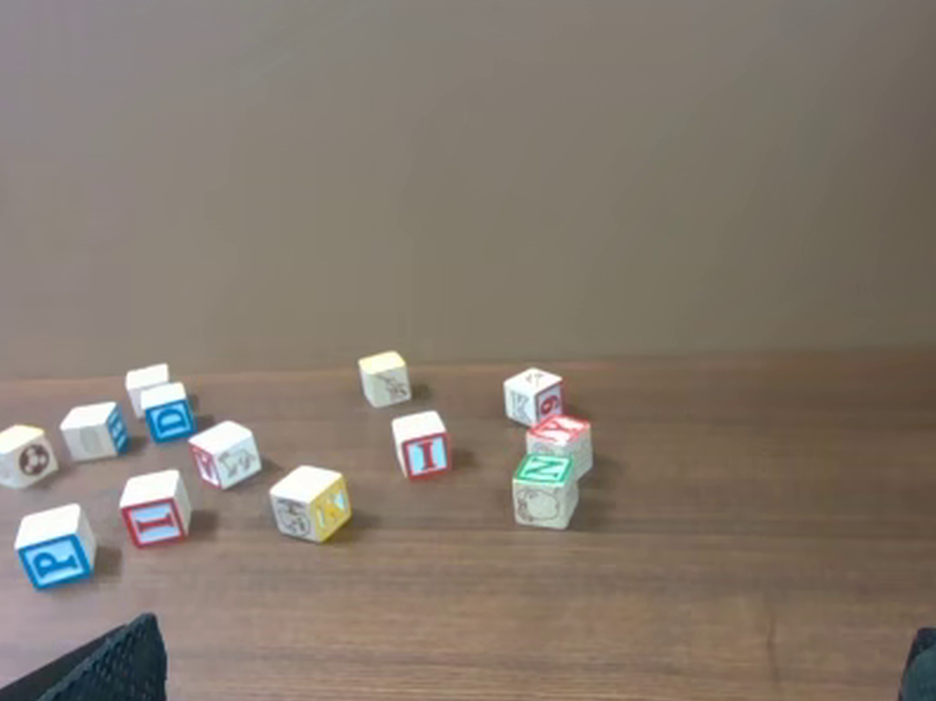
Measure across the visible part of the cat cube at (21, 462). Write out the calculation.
Real span ≈ 4.0 cm
Endpoints: (5, 431), (32, 484)
Span in the image = √((32 − 5)² + (484 − 431)²) = 59 px
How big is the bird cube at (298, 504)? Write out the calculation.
Real span ≈ 4.3 cm
Endpoints: (271, 504), (349, 504)
Span in the image = 349 − 271 = 78 px
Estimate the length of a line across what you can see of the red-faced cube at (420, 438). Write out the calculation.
Real span ≈ 3.9 cm
Endpoints: (416, 416), (429, 476)
Span in the image = √((429 − 416)² + (476 − 416)²) = 61 px
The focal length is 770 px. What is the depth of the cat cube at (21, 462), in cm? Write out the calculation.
Distance = focal length × real span ÷ span in the image = 770 × 4.0 ÷ 59 = 52.2 cm
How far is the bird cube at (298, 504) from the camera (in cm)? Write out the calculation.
Distance = focal length × real span ÷ span in the image = 770 × 4.3 ÷ 78 = 42.4 cm
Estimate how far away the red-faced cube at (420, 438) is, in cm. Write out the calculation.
Distance = focal length × real span ÷ span in the image = 770 × 3.9 ÷ 61 = 49.2 cm
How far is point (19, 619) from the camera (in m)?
0.390
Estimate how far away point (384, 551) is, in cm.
41.8
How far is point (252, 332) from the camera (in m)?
0.651
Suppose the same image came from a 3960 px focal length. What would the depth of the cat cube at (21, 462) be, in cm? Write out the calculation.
Distance = focal length × real span ÷ span in the image = 3960 × 4.0 ÷ 59 = 268.5 cm
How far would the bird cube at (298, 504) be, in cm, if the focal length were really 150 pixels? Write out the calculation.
Distance = focal length × real span ÷ span in the image = 150 × 4.3 ÷ 78 = 8.3 cm
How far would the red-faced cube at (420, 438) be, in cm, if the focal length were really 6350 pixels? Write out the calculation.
Distance = focal length × real span ÷ span in the image = 6350 × 3.9 ÷ 61 = 406.0 cm
